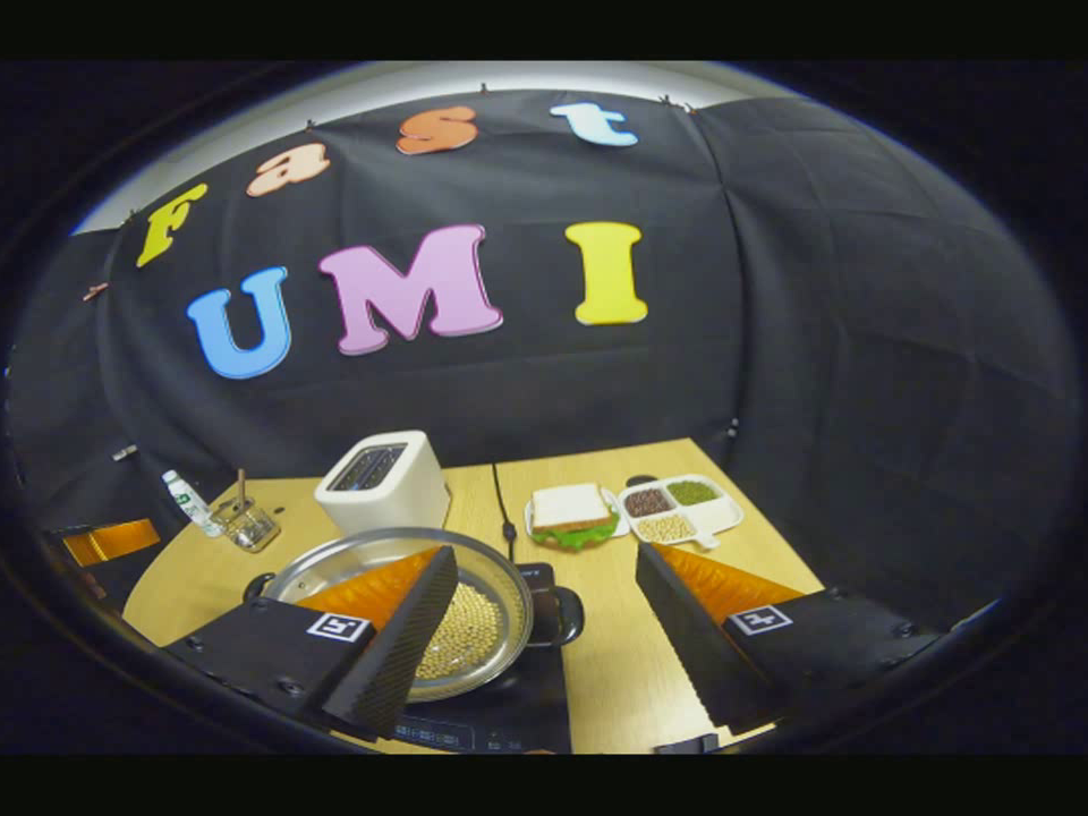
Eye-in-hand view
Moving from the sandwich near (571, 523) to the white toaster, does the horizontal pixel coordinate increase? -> no
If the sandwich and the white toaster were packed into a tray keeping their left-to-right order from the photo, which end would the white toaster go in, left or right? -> left
